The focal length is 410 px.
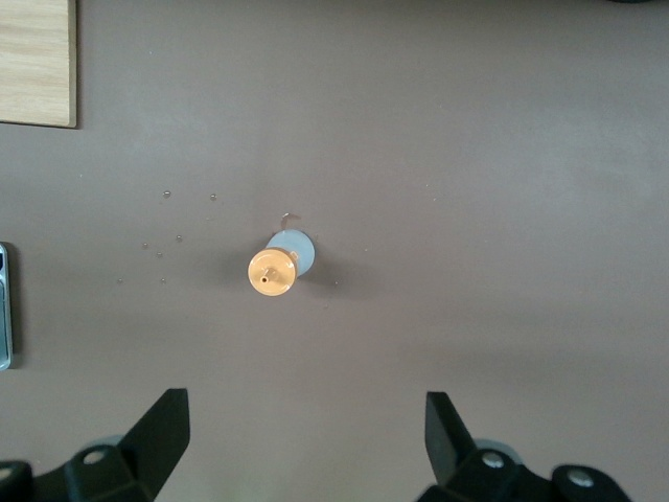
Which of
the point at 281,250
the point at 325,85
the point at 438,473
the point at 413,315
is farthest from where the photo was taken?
the point at 413,315

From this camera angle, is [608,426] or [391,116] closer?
[391,116]

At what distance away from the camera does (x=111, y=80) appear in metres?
0.577

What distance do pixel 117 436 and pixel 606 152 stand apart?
0.875m

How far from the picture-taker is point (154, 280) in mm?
619

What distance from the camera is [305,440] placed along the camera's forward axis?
651 mm

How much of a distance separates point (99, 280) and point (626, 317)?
2.654 feet

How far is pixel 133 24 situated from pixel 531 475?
686 millimetres

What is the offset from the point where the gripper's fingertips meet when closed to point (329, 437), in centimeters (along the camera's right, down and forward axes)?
(-0.1, 23.8, 48.6)

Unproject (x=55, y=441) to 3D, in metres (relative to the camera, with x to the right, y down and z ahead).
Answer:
(-0.464, 0.312, 0.662)

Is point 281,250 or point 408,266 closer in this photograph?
point 281,250

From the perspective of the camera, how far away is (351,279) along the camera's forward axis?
0.611 m

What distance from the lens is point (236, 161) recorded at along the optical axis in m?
0.589

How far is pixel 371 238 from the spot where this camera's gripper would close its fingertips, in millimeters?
449

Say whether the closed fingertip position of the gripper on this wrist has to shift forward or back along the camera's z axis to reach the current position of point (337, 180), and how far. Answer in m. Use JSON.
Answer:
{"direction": "forward", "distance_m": 0.426}

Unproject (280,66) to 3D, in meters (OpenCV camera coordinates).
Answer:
(-0.080, -0.263, 0.569)

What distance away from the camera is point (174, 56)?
1.871ft

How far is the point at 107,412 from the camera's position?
652mm

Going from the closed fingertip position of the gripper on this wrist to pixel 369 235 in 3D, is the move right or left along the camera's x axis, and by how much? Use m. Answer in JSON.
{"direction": "right", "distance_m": 0.059}

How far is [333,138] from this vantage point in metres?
0.581

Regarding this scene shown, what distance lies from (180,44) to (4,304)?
0.469 metres

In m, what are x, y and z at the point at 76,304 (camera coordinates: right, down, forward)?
(-0.407, 0.081, 0.627)

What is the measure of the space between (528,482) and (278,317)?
0.540 meters

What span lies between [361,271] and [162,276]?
0.303 metres

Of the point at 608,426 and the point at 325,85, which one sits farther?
the point at 608,426

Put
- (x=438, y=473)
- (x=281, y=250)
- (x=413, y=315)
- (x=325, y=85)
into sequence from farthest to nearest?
(x=413, y=315) > (x=325, y=85) > (x=281, y=250) > (x=438, y=473)

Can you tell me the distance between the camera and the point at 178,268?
2.017 ft
